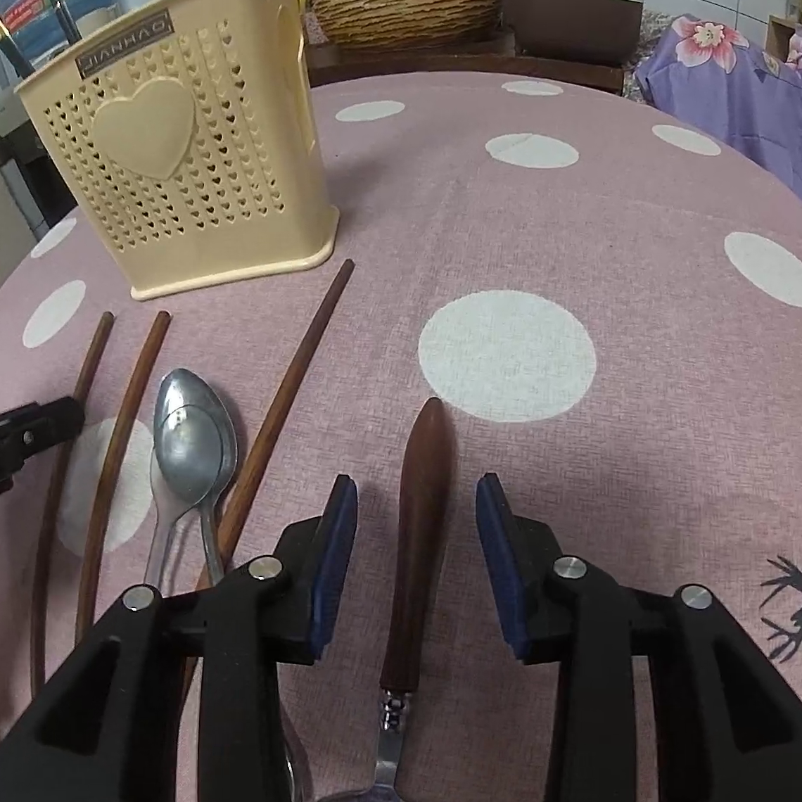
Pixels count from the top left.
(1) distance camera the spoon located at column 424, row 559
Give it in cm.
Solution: Roughly 12.1 cm.
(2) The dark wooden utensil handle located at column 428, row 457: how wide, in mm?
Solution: The dark wooden utensil handle located at column 428, row 457: about 14 mm.
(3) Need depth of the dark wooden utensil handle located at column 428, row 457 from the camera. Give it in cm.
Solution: Roughly 13.8 cm.
